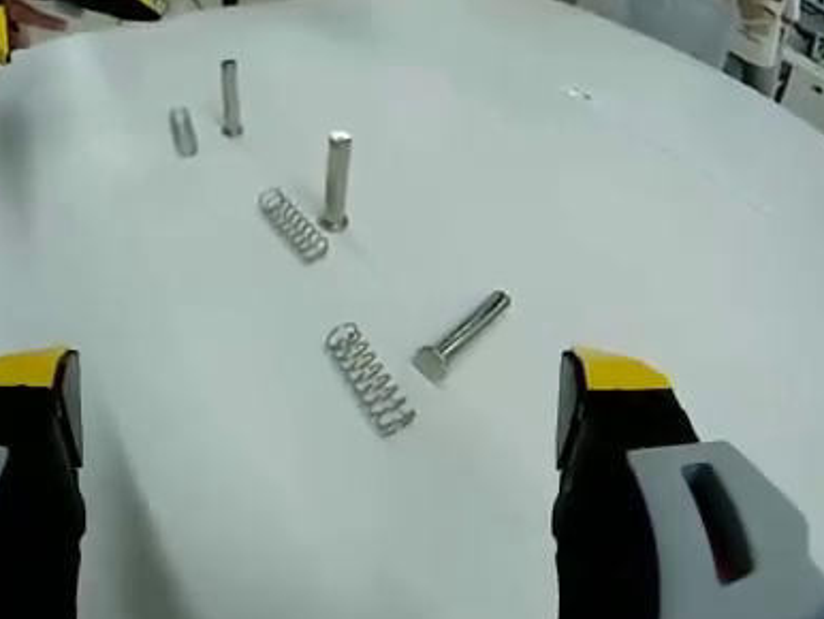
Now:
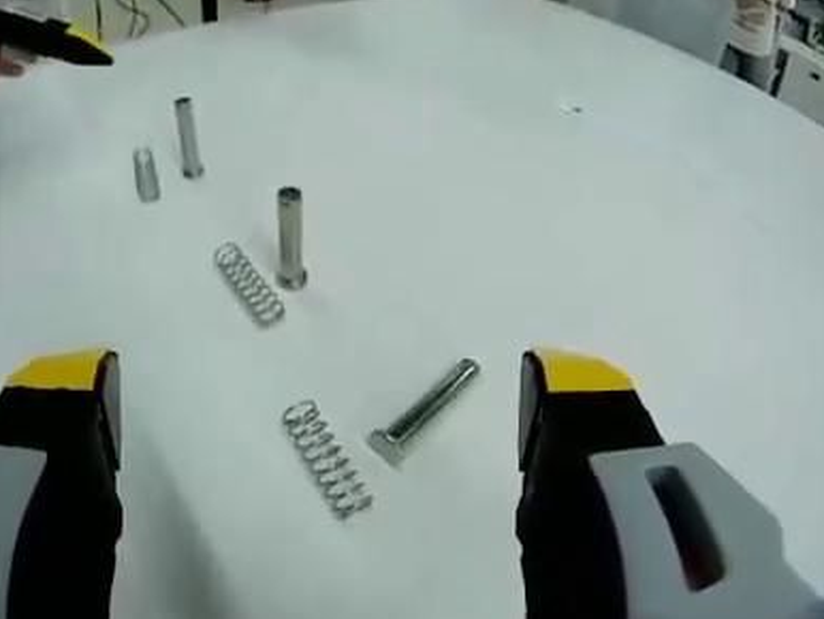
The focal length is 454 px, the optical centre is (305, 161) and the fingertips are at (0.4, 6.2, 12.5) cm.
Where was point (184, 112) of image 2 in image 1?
[229, 73]
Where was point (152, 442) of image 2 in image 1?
[194, 376]
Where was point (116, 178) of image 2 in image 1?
[154, 135]
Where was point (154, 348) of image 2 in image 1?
[199, 287]
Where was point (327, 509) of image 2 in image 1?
[369, 426]
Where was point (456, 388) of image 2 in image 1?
[492, 315]
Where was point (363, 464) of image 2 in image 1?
[405, 381]
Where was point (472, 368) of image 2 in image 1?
[504, 300]
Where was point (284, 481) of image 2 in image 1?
[326, 404]
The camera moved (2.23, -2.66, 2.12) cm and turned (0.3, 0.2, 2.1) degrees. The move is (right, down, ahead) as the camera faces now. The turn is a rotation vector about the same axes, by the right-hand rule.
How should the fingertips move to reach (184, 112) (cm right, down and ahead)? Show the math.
Match in image 1: (229, 73)
Lens distortion: small
Without the rotation = (229, 73) rotated by (-0.3, -0.2, -2.1) degrees = (224, 78)
Shift in x = 224 − 184 = 40 px
Pixels from centre = 224 − 305 = -81 px
Depth = (focal length × move right − pixels from centre × move ahead) / shift = (454 × 2.23 − (-81) × 2.12) / 40 = (1012.42 − (-171.72)) / 40 = 1184.14 / 40 = 29.6 cm
Right of the camera ≈ -8.1 cm
Down from the camera ≈ -3.3 cm
From the fingertips = (right, down, depth) − fingertips = (-8.1, -3.3, 29.6) − (0.4, 6.2, 12.5) = (-8.5, -9.5, 17.1) cm
Would the fingertips close on that exact spot? no
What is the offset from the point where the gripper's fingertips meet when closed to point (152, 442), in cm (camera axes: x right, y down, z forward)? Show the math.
Match in image 1: (194, 376)
Lens distortion: too large to triangulate
Estimated depth ≈ 15.3 cm
Right of the camera ≈ -6.3 cm
Down from the camera ≈ 11.6 cm
From the fingertips = (right, down, depth) − fingertips = (-6.3, 11.6, 15.3) − (0.4, 6.2, 12.5) = (-6.7, 5.4, 2.8) cm
Would the fingertips close on that exact spot? no
